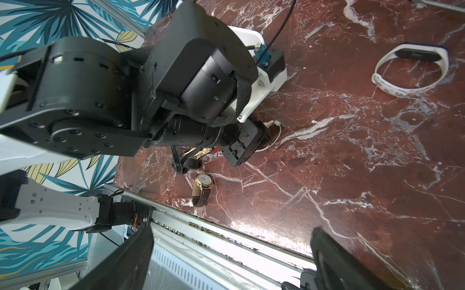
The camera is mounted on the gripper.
### So how far away from us is the watch at (202, 183) in this picture?
35.1 centimetres

